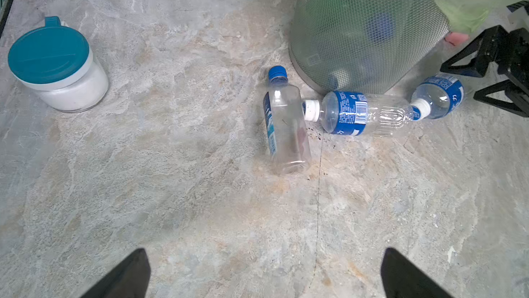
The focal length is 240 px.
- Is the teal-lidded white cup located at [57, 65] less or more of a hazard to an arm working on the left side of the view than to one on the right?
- More.
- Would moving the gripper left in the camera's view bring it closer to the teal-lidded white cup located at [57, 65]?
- Yes.
